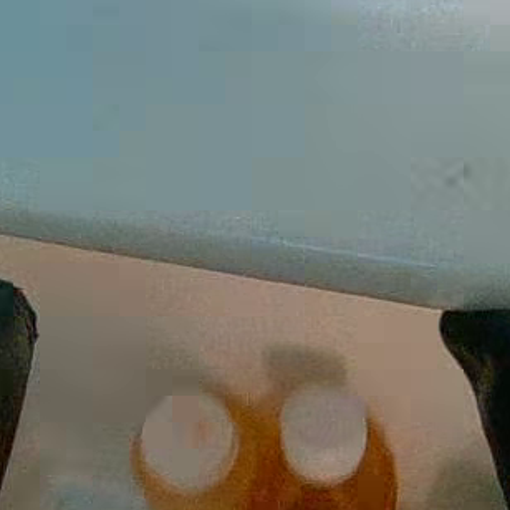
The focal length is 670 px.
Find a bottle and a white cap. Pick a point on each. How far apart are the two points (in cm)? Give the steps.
Bottle: pixel (325, 495), depth ≈ 21.9 cm
White cap: pixel (322, 421), depth ≈ 21.3 cm
Difference in the image plane ≈ 2.6 cm
Depth difference = 21.9 − 21.3 = 0.6 cm
Distance = √(difference in the image plane² + depth difference²) = √(2.6² + 0.6²) = 2.7 cm
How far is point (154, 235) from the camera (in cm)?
9.9
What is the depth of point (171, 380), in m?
0.249
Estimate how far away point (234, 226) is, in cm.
9.6
